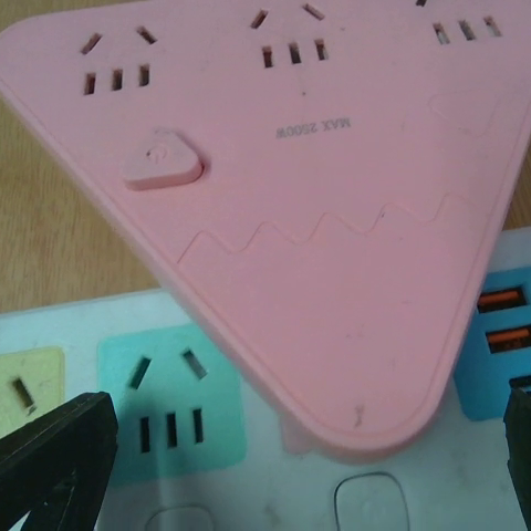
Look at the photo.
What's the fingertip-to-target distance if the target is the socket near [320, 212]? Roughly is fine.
2 inches, roughly.
